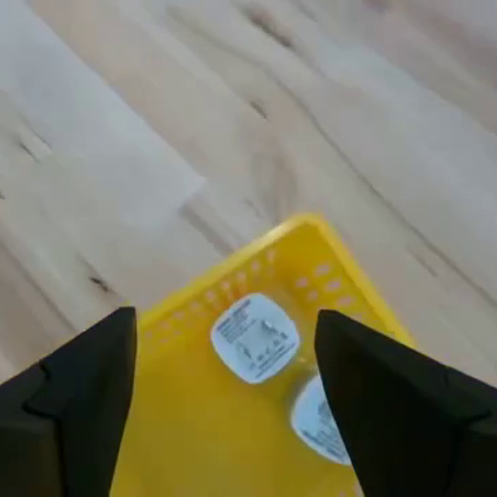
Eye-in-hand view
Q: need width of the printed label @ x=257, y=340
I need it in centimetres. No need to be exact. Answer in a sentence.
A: The physical width of the printed label @ x=257, y=340 comes out to 3 centimetres.
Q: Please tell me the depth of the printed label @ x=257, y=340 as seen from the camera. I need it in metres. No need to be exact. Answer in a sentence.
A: Measured from the camera, the printed label @ x=257, y=340 is 0.17 metres away.
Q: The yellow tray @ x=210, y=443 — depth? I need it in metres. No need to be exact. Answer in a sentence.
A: The yellow tray @ x=210, y=443 lies at roughly 0.20 metres from the camera.
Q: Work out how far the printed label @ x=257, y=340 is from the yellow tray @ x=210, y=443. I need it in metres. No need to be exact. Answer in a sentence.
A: The direct distance between the printed label @ x=257, y=340 and the yellow tray @ x=210, y=443 works out to 0.06 metres.
